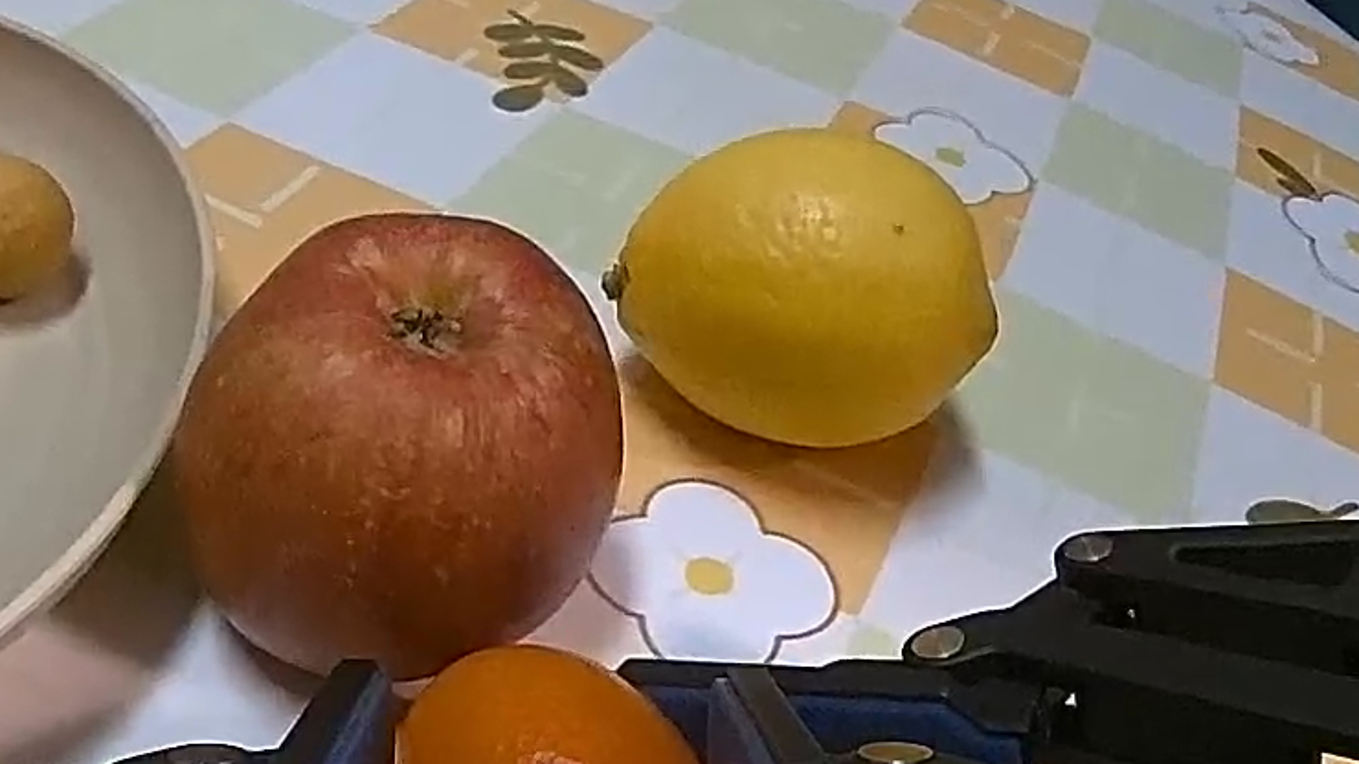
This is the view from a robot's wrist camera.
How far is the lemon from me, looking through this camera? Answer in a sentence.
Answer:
I'd say 214 millimetres.
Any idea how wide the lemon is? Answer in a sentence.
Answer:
My estimate is 58 millimetres.
